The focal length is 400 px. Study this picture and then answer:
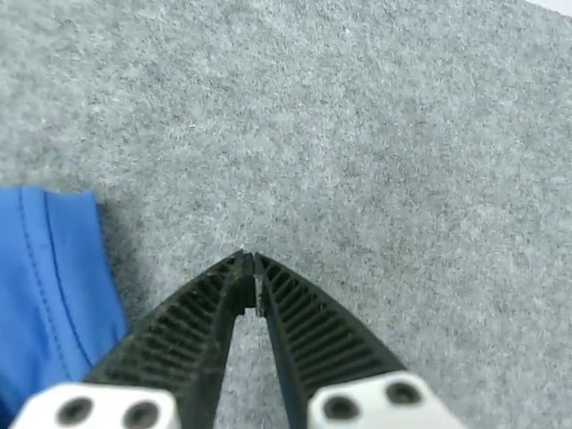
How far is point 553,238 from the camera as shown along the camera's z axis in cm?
23.3

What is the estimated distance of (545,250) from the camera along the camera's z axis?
0.753 feet

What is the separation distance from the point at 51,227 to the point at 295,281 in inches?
3.40

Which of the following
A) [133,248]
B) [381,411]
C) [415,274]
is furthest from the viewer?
[415,274]

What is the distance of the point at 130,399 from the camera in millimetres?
74

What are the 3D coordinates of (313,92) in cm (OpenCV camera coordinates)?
(1.5, -5.7, 19.9)

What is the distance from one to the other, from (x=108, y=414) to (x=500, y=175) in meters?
0.225

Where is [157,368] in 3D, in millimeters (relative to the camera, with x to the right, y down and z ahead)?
(-26, 33, 85)

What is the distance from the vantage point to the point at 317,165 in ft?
0.635

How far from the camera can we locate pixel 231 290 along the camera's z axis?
0.115 meters

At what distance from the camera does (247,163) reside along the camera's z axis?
0.182m

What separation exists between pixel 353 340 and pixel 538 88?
23.4cm

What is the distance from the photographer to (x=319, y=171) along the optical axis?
193mm

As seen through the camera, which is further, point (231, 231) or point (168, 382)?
point (231, 231)

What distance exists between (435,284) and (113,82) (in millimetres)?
175

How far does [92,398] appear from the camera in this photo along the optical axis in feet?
0.243

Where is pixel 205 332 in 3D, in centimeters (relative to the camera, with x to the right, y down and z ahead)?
(-1.8, 3.0, 9.7)

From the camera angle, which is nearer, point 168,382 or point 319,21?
point 168,382

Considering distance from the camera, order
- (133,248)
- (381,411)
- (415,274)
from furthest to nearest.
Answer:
(415,274) → (133,248) → (381,411)

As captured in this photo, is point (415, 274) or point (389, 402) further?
point (415, 274)

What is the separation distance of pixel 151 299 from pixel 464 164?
0.173m

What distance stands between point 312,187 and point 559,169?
159mm

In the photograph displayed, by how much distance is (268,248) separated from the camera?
17.9 centimetres
